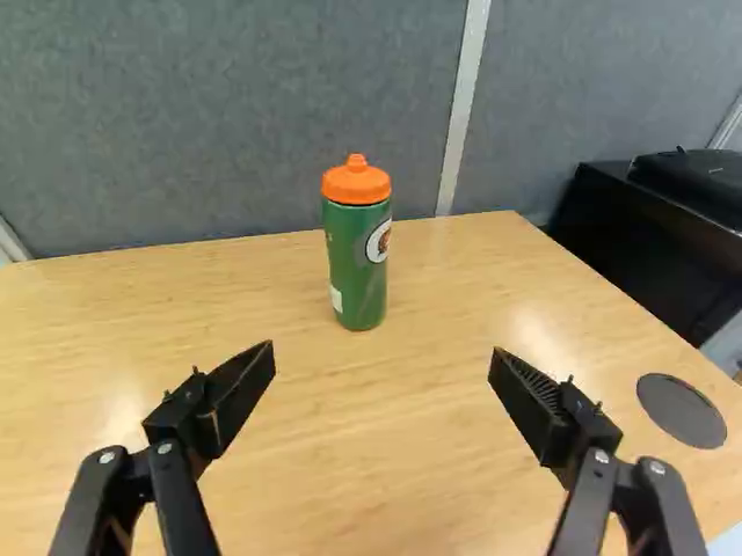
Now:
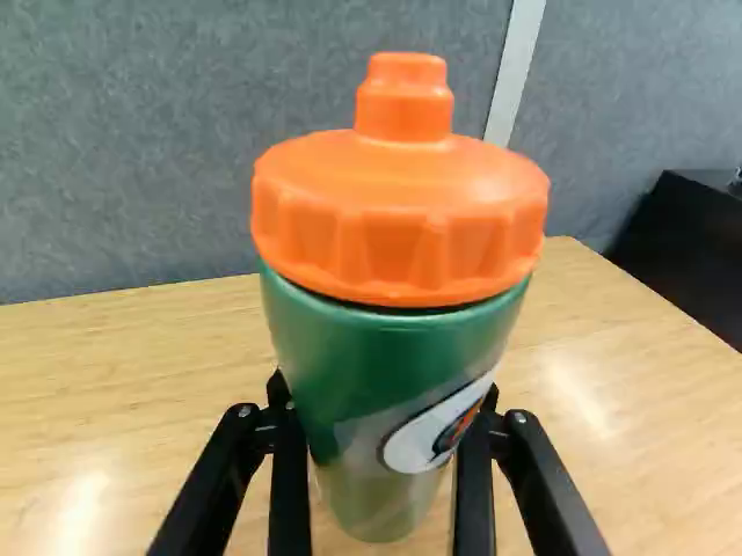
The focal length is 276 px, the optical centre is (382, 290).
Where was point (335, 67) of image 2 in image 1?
[353, 104]
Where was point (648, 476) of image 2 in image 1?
[511, 317]
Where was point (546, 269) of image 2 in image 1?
[489, 229]
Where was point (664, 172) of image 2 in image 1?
[580, 163]
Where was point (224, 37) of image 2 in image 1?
[293, 89]
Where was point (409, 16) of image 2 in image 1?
[397, 74]
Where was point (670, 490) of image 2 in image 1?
[521, 322]
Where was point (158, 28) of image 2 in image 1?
[258, 84]
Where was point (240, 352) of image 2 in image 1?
[301, 268]
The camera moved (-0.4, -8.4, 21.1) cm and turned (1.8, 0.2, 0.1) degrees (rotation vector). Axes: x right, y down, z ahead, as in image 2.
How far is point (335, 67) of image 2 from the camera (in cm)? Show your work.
Match in image 1: (353, 104)
Lens distortion: small
Without the rotation = (353, 104) rotated by (-1.8, -0.2, -0.1) degrees = (352, 116)
Parallax in y = 116 - 67 = 49 px
Pixels from centre = 116 - 290 = -174 px
Depth = (focal length * move down - pixels from centre * move ahead) / parallax = (276 * (-8.4) - (-174) * 21.1) / 49 = (-2318.4 - (-3671.4)) / 49 = 1353 / 49 = 27.6 cm
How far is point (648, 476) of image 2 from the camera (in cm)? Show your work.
Match in image 1: (511, 317)
Lens distortion: too large to triangulate
Depth ≈ 19.4 cm
